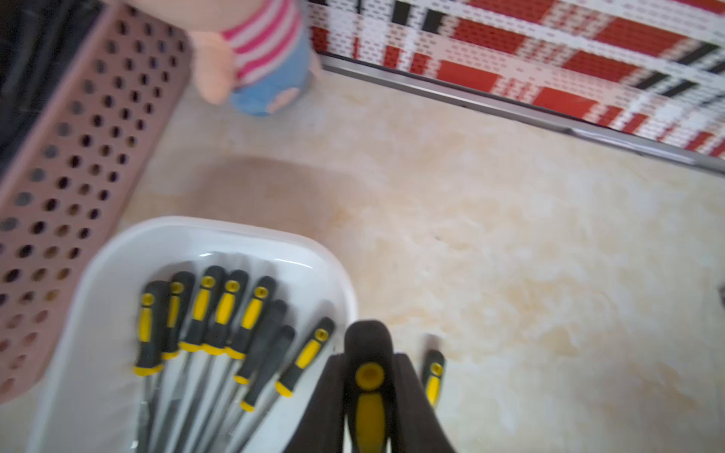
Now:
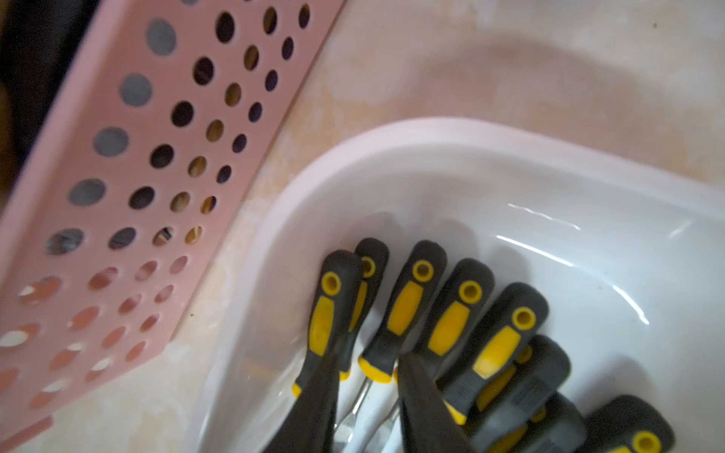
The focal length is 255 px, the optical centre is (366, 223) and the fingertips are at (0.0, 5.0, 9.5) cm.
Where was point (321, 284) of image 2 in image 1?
[143, 301]
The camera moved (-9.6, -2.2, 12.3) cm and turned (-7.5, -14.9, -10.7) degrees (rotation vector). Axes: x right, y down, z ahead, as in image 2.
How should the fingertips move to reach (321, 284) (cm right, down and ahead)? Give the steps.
In image 1: (143, 301)
Lens distortion: small
Without the rotation = (143, 301) rotated by (7.5, 14.9, 10.7) degrees = (237, 227)
Shift in x = 237 - 321 = -84 px
Pixels from centre = 237 - 366 = -129 px
Depth = (focal length · move right - pixels from centre · move ahead) / shift = (255 · (-9.6) - (-129) · 12.3) / (-84) = (-2448 - (-1586.7)) / (-84) = -861.3 / (-84) = 10.3 cm
Right of the camera = (x - centre x) · depth / focal length = (321 - 366) · 10.3 / 255 = -1.8 cm
Down from the camera = (y - centre y) · depth / focal length = (284 - 223) · 10.3 / 255 = 2.5 cm
Offset = (right, down, depth) - fingertips = (-1.8, 2.5, 10.3) - (0.0, 5.0, 9.5) = (-1.8, -2.5, 0.8) cm
Between the fingers? no
